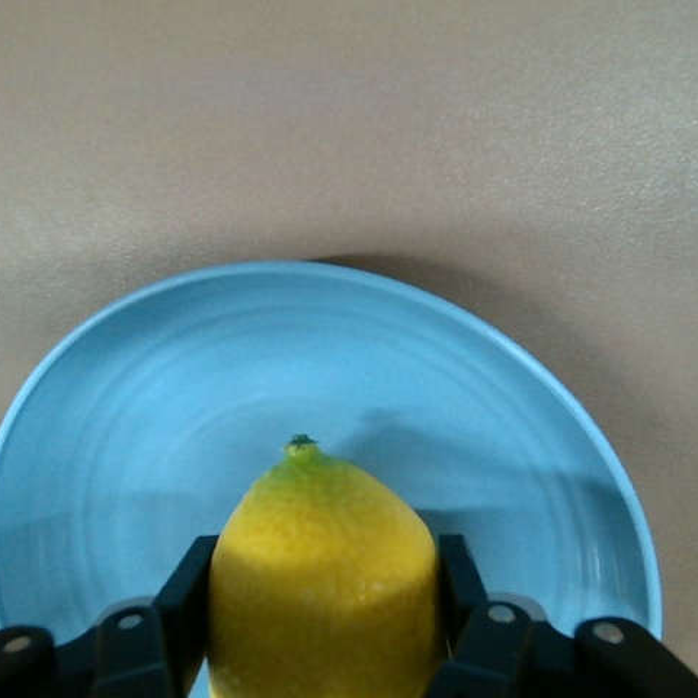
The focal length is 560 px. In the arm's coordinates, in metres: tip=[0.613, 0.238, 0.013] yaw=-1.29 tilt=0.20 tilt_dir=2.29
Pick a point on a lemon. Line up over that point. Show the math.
Lemon: at (325, 610)
Spot straight below the gripper: (344, 523)
Gap right in the image ≈ 0.010 m (as if seen from straight overhead; perspective puts the point's pixel left of the landing spot)
Gap up in the image ≈ 0.018 m (as if seen from straight overhead; perspective puts the point's pixel below the landing spot)
Image right, in the arm's axes = (cos(yaw), sin(yaw)) = (cos(-1.29), sin(-1.29)) = (0.277, -0.961)
Image up, in the arm's axes = (-sin(yaw), cos(yaw)) = (0.961, 0.277)
Move = gap right × image right + gap up × image up = 0.010 × (0.277, -0.961) + 0.018 × (0.961, 0.277) = (0.020, -0.005) m
New position = tip + move = (0.613, 0.238) + (0.020, -0.005) = (0.633, 0.233) m
Distance to move = √(0.020² + (-0.005)²) = 0.021 m
Lined up before moving (within 0.02 m)? 0.021 ≥ 0.02, so no
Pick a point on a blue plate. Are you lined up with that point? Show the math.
Blue plate: at (137, 435)
Spot straight below the gripper: (344, 523)
Gap right in the image ≈ -0.063 m
Gap up in the image ≈ 0.031 m
Image right, in the arm's axes = (cos(yaw), sin(yaw)) = (cos(-1.29), sin(-1.29)) = (0.277, -0.961)
Image up, in the arm's axes = (-sin(yaw), cos(yaw)) = (0.961, 0.277)
Move = gap right × image right + gap up × image up = -0.063 × (0.277, -0.961) + 0.031 × (0.961, 0.277) = (0.012, 0.069) m
New position = tip + move = (0.613, 0.238) + (0.012, 0.069) = (0.625, 0.307) m
Distance to move = √(0.012² + 0.069²) = 0.070 m
Lined up (within 0.02 m)? 0.070 ≥ 0.02, so no
